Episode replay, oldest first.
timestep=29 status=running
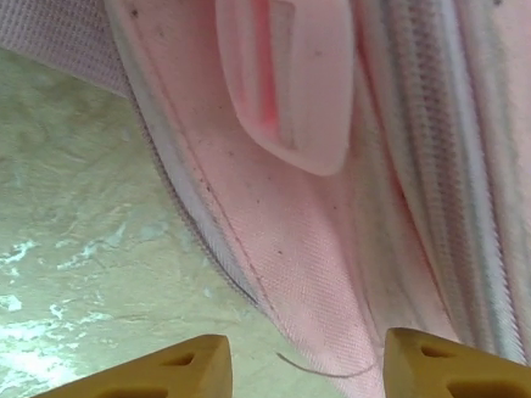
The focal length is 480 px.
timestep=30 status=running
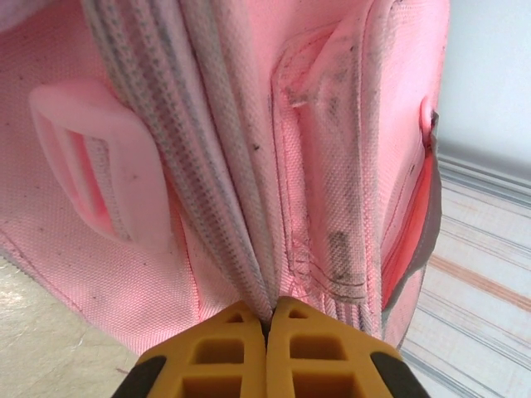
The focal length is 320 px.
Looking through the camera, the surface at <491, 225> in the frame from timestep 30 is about 76 centimeters away.
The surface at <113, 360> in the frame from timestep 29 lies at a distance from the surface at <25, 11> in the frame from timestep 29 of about 11 centimeters.
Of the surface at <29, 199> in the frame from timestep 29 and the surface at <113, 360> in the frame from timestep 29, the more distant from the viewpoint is the surface at <113, 360> in the frame from timestep 29.
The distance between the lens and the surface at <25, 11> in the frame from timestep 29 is 11 centimeters.
